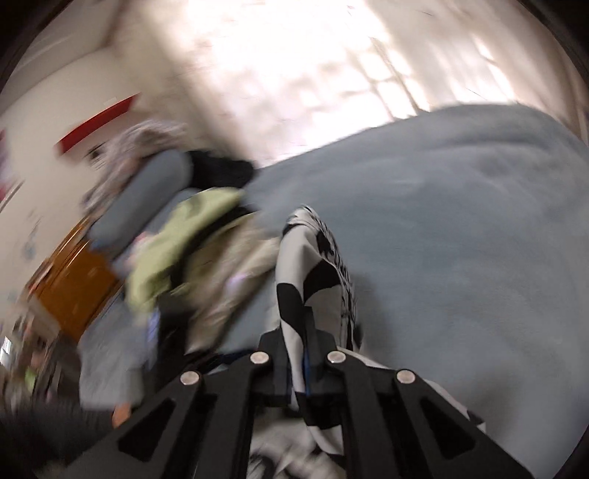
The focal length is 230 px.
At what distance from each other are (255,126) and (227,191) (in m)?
0.911

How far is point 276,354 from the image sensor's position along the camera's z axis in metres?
0.084

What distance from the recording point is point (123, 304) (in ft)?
2.714

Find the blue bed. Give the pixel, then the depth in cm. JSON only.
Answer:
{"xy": [460, 221], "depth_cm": 24.1}

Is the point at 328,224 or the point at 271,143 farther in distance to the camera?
the point at 271,143

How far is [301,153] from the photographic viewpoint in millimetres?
1038

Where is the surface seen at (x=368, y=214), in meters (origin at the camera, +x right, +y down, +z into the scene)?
(0.124, -0.067, 0.367)

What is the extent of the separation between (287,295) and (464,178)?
0.372m

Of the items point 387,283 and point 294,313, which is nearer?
point 294,313

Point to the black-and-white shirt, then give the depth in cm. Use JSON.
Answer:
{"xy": [316, 265], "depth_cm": 13.8}

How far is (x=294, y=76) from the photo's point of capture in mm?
805

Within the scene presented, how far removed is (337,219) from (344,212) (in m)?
0.019

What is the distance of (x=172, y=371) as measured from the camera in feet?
0.512

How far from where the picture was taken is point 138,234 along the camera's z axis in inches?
31.45

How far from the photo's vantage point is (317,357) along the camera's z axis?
0.079m

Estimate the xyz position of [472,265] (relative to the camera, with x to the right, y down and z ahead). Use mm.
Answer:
(194, 13, 192)

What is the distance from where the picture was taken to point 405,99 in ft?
2.212

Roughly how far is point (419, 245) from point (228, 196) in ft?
1.033

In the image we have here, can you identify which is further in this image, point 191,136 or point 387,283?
point 191,136
